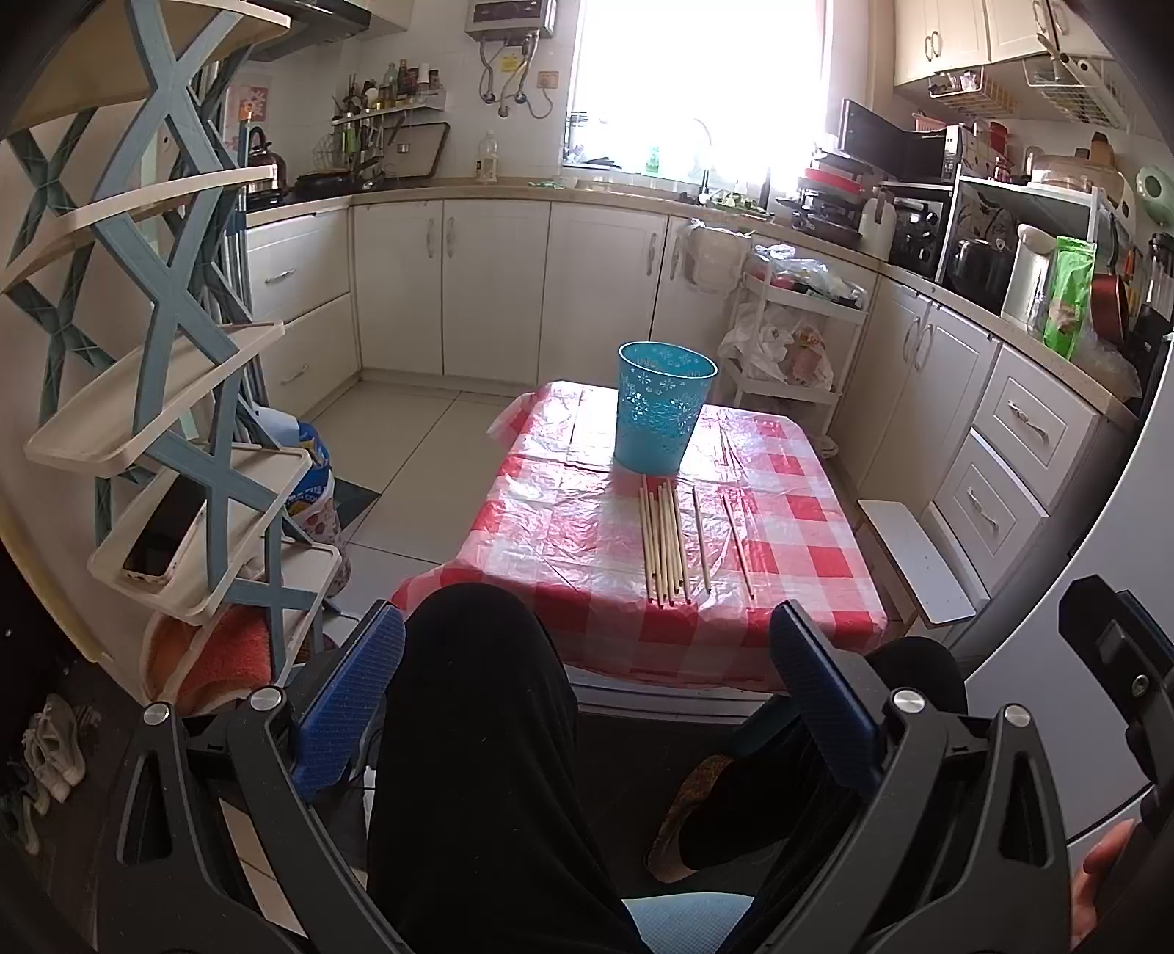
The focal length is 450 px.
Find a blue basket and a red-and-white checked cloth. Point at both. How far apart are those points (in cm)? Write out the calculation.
Blue basket: pixel (662, 379), depth ≈ 56.7 cm
Red-and-white checked cloth: pixel (556, 531), depth ≈ 53.7 cm
Offset in the image plane ≈ 23.3 cm
Depth offset = 56.7 - 53.7 = 3.0 cm
Straight-line distance = √(offset in the image plane² + depth offset²) = √(23.3² + 3.0²) = 23.5 cm
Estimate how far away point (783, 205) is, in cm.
151.0
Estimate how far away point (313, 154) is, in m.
1.424
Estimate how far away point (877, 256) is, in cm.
127.9
